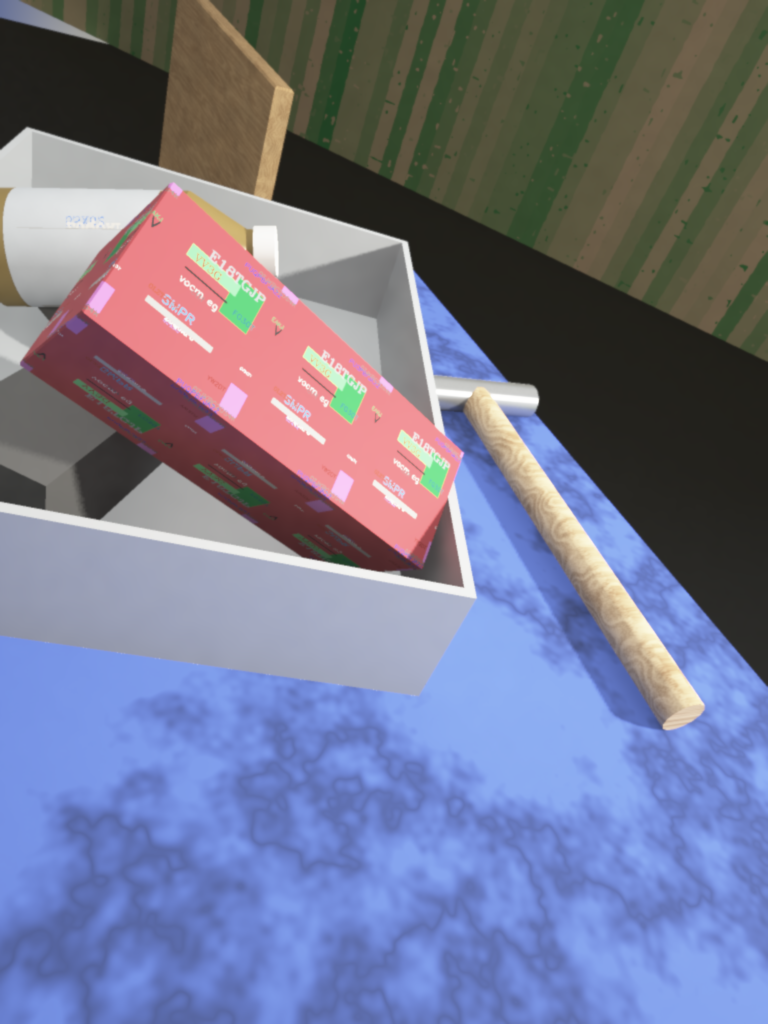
Q: Kindly provide the distance between the hammer at pixel column 572, row 544 and the box at pixel column 247, row 393. Report lengths in centimeters.
A: 25.1
Q: Depth check: which is nearer the camera, the surface at column 89, row 318 or the box at pixel column 247, row 393?
A: surface at column 89, row 318
Q: What depth does the camera see the surface at column 59, row 604 at (centimeters)?
A: 30.8
Q: Is the surface at column 91, row 975 set back farther from the camera than the hammer at pixel column 572, row 544? Write 1 for yes and 0 for no.
A: 0
Q: Find the depth of the surface at column 386, row 374. Report lengths in centimeters.
A: 56.9
